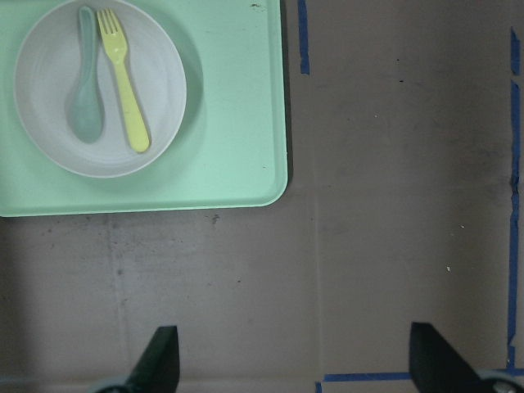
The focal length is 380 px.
Query: How far sideways must you move the gripper to be aligned with the mint-green tray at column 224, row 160 (centimetres)? Answer in JSON. Positive means right.
Result: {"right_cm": -6.0}
Query: What forward distance along the approach axis separates the fingertips from the plate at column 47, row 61 (centimetres)? Answer in JSON.
Result: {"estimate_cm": 29.4}
Query: In the robot's wrist image, does the tool tip move up or down to aim at the mint-green tray? Answer in JSON.
Result: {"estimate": "up"}
Query: fingertips to the mint-green tray, forward component along the tool axis only (centimetres)? Answer in JSON.
Result: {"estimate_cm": 29.6}
Query: need the TCP aimed at the plate, camera frame up or down? Answer in JSON.
Result: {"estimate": "up"}
Query: Tell me which way, left or right, the TCP should go for the plate. Answer in JSON.
Result: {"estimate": "left"}
